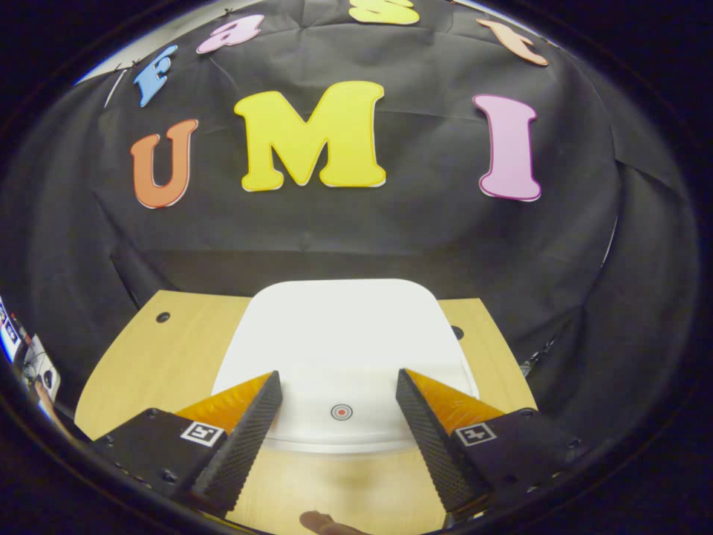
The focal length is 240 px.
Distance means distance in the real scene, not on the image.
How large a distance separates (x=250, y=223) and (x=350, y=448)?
0.60 m

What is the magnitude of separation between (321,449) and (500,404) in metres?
0.47

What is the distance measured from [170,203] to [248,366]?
0.66 metres

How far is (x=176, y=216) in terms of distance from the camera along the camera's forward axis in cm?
55.0

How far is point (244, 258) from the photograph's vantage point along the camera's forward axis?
2.050 ft

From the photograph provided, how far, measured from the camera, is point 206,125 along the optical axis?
418mm

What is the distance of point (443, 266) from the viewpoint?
1.978 feet

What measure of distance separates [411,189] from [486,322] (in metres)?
0.46

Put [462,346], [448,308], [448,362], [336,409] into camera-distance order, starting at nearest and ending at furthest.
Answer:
[336,409] → [448,362] → [462,346] → [448,308]

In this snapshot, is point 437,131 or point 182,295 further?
point 182,295

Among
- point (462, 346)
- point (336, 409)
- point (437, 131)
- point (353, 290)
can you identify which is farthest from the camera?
point (462, 346)

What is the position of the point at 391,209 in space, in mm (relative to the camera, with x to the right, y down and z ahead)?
(83, -154, 535)

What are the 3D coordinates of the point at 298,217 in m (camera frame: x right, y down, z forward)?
(-0.143, -0.142, 0.564)

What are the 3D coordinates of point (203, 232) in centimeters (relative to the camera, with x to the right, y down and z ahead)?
(-44.6, -11.9, 58.4)

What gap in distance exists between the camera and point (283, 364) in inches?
7.12

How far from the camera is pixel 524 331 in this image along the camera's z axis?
682mm

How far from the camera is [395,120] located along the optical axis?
416 mm

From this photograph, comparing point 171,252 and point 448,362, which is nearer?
point 448,362

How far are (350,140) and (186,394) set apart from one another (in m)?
0.75

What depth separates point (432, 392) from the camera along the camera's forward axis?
0.12 meters

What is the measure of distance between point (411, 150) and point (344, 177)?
0.17 m

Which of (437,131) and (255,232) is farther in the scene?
(255,232)

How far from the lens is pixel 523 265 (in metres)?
0.57
